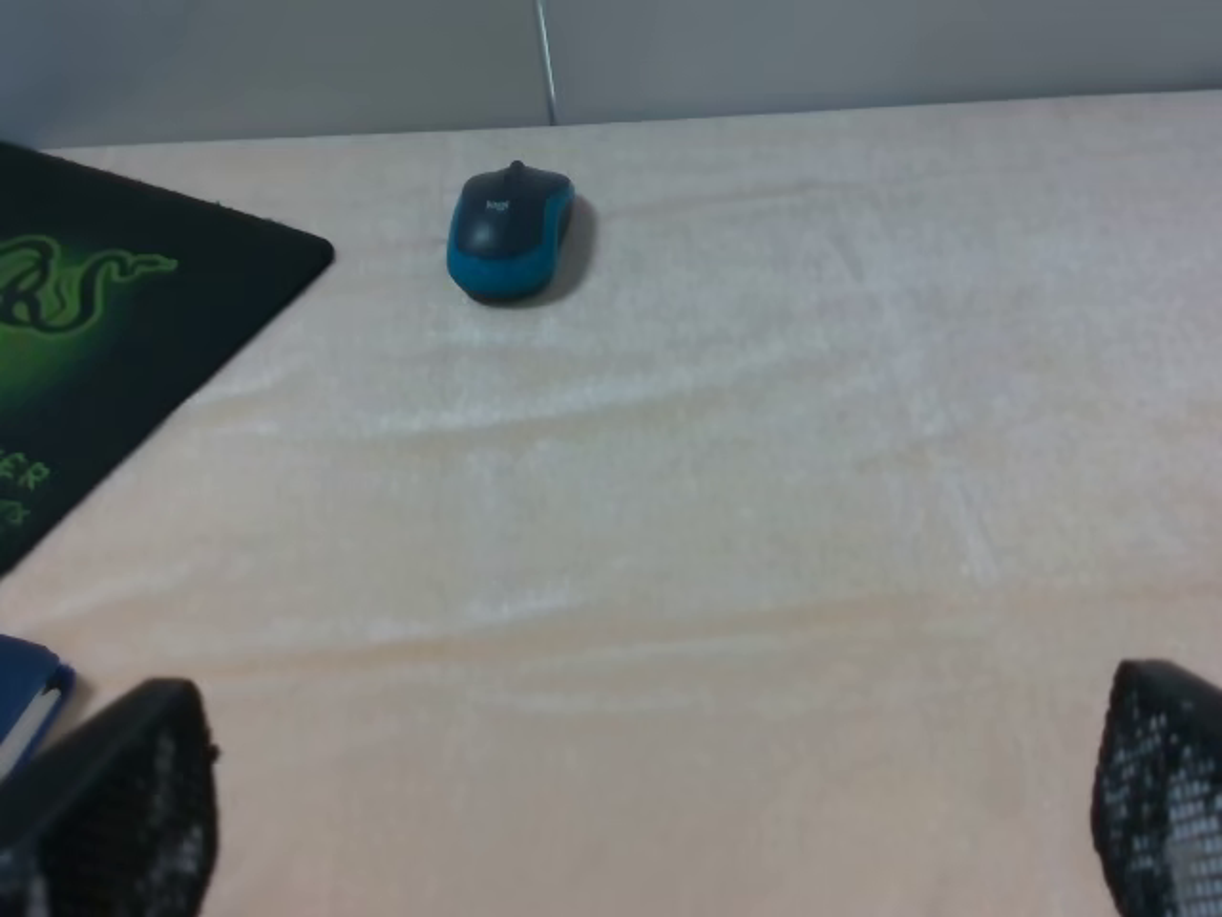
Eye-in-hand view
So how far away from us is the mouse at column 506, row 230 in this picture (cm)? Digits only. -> 54.7
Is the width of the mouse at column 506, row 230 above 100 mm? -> No
